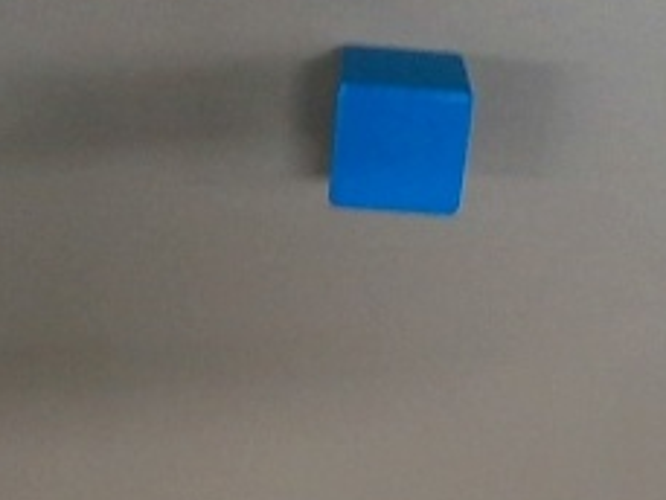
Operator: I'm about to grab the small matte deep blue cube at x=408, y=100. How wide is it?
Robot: approx. 4.9 centimeters
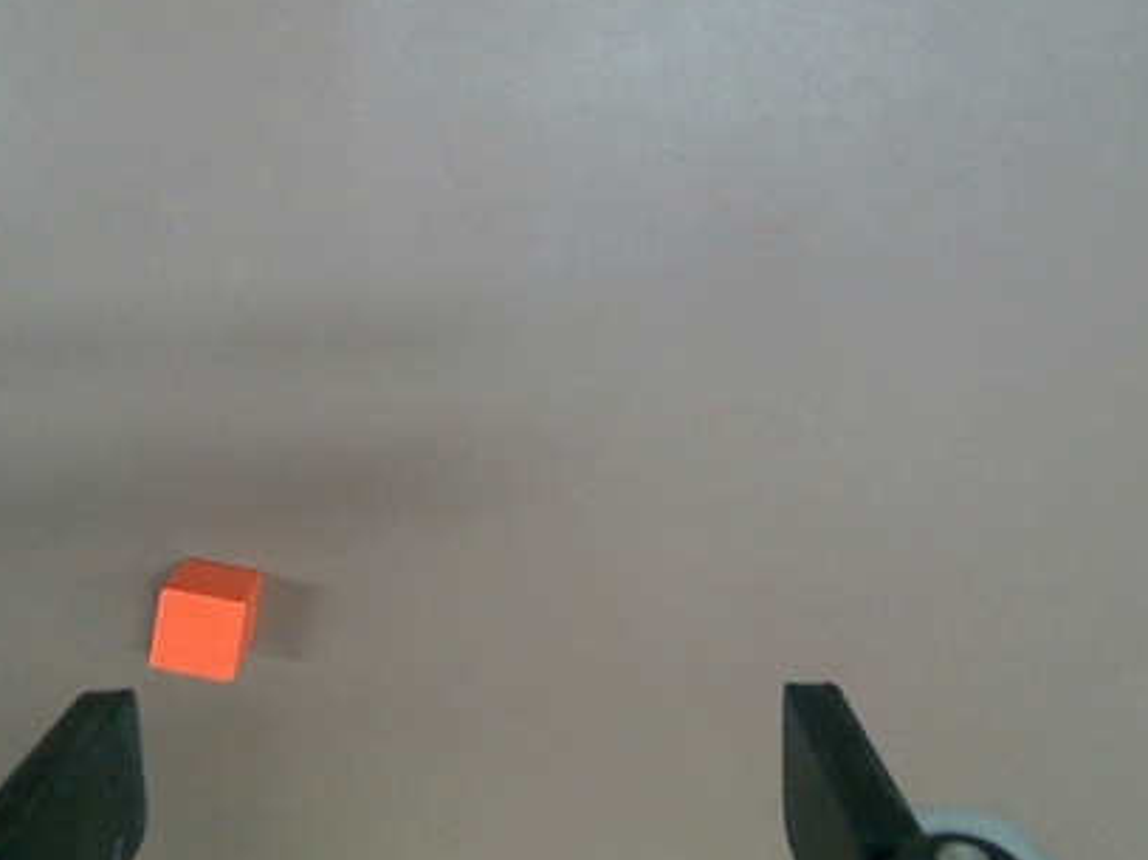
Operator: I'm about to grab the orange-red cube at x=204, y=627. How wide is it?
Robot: approx. 5.3 centimeters
